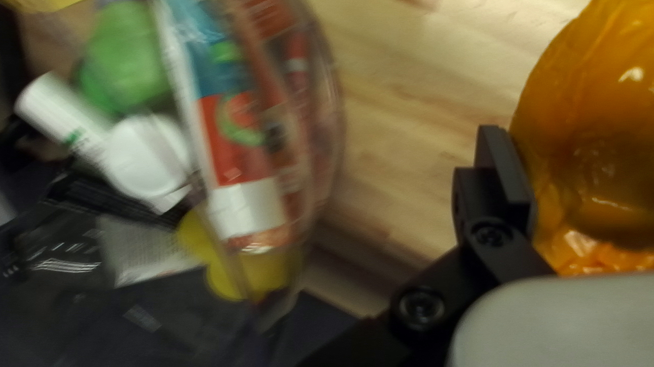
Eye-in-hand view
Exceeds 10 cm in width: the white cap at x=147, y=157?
no
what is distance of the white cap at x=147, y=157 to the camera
30.4 cm
